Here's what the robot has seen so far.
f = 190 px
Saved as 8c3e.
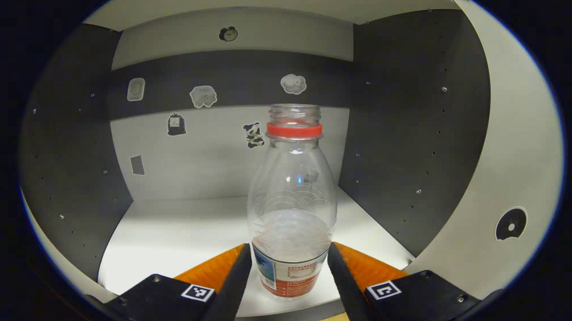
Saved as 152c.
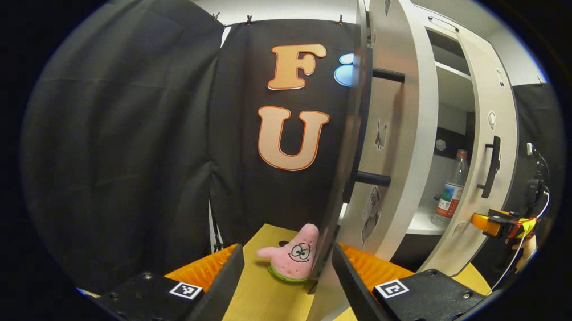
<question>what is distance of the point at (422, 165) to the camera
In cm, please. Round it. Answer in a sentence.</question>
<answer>It's roughly 9 centimeters from the lens.</answer>
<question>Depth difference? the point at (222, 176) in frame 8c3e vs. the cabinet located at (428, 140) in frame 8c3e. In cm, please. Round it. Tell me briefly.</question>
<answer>Looks like 15 centimeters.</answer>
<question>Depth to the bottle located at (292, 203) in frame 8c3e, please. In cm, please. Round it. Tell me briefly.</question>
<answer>Estimated at 10 centimeters.</answer>
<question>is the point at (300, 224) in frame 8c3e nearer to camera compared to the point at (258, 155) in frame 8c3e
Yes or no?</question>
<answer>Yes</answer>
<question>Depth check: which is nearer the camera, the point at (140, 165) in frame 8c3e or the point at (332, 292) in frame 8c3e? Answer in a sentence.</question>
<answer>The point at (332, 292) in frame 8c3e is in front.</answer>
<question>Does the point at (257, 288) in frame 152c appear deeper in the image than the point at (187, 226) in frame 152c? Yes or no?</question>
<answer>No</answer>
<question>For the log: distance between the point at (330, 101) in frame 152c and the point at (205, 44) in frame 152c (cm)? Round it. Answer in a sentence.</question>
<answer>I get 67 centimeters.</answer>
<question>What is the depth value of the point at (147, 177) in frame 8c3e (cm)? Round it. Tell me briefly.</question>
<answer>29 centimeters from the camera.</answer>
